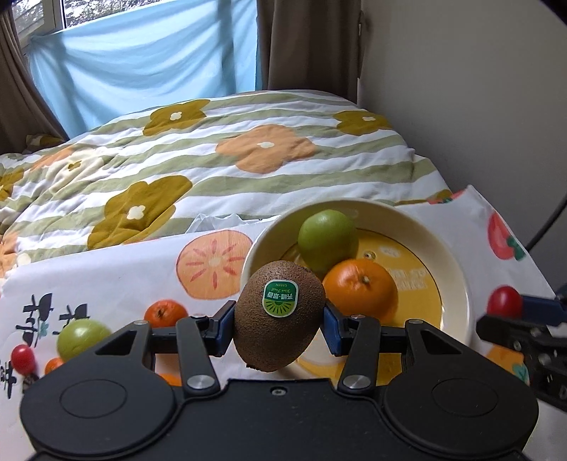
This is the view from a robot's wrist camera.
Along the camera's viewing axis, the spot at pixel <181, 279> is 23.9 centimeters out.
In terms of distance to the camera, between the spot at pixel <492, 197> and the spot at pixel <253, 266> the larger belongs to the spot at pixel <492, 197>.
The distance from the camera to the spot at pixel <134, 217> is 56.4 centimeters.
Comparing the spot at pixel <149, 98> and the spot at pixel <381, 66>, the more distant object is the spot at pixel <149, 98>.
